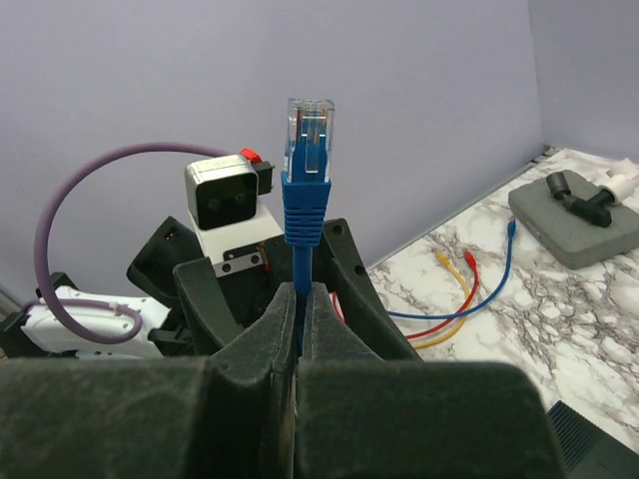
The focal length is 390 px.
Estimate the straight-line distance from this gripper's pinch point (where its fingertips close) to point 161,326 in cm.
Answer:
27.6

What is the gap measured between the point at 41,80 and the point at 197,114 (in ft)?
0.663

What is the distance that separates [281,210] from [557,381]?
497mm

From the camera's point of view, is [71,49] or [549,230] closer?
[71,49]

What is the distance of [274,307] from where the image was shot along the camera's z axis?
4.55 inches

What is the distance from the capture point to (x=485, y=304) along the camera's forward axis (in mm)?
610

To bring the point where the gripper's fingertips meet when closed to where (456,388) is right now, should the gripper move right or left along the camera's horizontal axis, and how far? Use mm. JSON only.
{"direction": "right", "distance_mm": 17}

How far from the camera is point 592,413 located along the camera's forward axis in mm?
440

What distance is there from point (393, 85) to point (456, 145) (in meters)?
0.198

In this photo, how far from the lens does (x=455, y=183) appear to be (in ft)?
2.749

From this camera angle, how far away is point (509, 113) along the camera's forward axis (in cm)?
81.9

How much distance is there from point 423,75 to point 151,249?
23.94 inches

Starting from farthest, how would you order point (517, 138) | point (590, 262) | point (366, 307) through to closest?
point (517, 138), point (590, 262), point (366, 307)

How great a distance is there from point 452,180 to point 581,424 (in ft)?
1.747

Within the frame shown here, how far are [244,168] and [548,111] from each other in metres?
0.823

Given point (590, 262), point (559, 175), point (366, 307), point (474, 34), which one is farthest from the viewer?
point (474, 34)

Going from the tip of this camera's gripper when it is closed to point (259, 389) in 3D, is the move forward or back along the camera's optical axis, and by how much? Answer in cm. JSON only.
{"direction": "back", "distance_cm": 9.9}

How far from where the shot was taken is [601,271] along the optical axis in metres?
0.571

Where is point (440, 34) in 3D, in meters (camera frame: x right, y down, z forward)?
(0.211, -0.369, 0.692)

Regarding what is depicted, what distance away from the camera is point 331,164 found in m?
0.719

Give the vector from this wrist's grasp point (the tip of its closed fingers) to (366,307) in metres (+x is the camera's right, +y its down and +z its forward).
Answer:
(0.033, 0.020, 0.086)

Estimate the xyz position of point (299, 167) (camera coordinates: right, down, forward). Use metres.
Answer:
(-0.006, -0.020, 0.107)

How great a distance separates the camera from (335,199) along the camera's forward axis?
2.464 feet

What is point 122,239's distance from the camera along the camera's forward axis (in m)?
0.637

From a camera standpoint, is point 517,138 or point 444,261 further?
point 517,138

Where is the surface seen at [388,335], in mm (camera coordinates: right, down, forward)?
(37, 53, 220)
